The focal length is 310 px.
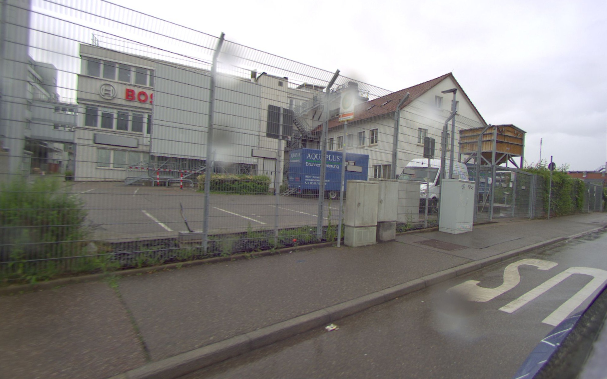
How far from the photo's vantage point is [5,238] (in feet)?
12.5

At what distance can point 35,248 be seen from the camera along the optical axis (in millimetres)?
3964

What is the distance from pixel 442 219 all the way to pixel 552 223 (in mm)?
7453

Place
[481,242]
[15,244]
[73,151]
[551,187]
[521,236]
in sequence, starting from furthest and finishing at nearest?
[73,151] → [551,187] → [521,236] → [481,242] → [15,244]

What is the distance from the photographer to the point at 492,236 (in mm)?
8751

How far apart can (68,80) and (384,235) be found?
21.0 feet

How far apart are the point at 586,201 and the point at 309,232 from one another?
78.9 ft

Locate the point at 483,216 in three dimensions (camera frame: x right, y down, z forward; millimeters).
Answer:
(6733, 1075, 11490)

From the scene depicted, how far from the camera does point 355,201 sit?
6747 mm

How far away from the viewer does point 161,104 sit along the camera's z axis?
4575mm

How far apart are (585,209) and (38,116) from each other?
8140 cm

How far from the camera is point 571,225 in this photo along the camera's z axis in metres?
13.2

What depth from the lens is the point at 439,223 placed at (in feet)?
31.8

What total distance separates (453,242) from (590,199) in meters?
21.1

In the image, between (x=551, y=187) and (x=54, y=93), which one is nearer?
(x=54, y=93)

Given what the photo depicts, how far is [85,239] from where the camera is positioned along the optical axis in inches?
186

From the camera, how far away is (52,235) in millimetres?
4059

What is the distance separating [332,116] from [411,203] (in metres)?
4.42

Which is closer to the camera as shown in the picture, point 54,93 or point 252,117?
point 54,93

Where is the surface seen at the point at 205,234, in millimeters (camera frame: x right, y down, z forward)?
(-1738, 865, 5795)

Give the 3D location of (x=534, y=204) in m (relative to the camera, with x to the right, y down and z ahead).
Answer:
(11.22, 0.85, 15.00)

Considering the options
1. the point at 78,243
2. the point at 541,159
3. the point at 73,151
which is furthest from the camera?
the point at 73,151

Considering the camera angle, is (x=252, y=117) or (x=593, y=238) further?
(x=593, y=238)
